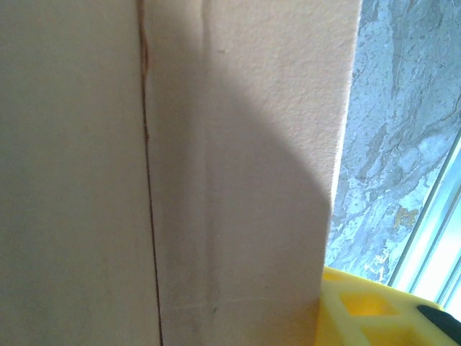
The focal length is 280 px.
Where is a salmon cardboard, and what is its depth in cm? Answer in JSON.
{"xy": [238, 180], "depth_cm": 5.7}
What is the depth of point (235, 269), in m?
0.063
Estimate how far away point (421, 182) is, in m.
0.186
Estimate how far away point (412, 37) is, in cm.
15.6
